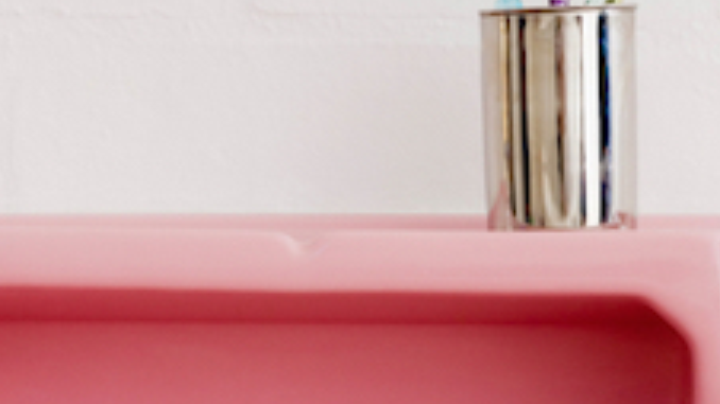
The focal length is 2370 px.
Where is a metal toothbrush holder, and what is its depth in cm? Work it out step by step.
Pixel: (559, 116)
Edge pixels: (559, 11), (559, 227)
Apparent span = 227 - 11 = 216 px
Real span ≈ 9.7 cm
Depth = focal length * real span / apparent span = 2370 * 9.7 / 216 = 106.4 cm
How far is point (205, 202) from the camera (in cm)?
116.4
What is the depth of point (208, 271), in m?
1.02
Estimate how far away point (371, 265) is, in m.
1.02
